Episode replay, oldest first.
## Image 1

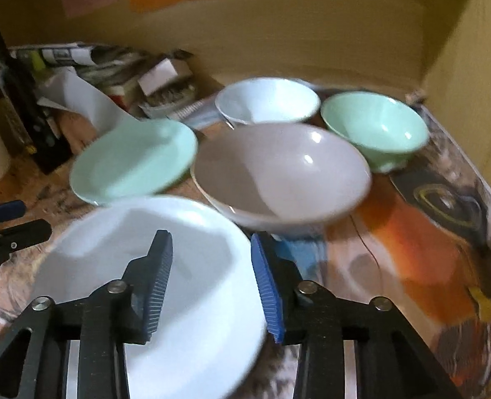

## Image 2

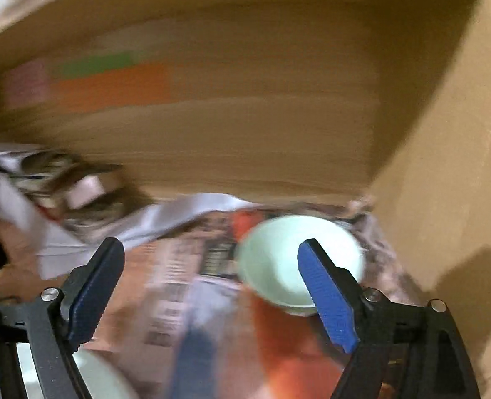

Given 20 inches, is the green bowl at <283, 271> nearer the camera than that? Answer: yes
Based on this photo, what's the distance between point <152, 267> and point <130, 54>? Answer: roughly 12.3 inches
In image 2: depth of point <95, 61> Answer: roughly 12.2 inches
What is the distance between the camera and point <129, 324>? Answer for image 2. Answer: roughly 9.7 inches
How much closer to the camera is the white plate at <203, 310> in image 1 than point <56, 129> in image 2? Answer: 7.6 inches
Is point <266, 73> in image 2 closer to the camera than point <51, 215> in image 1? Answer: no
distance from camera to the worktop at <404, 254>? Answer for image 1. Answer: roughly 7.5 inches
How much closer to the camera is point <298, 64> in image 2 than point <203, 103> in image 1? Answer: 2.8 inches
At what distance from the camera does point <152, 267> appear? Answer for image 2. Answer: roughly 13.0 inches
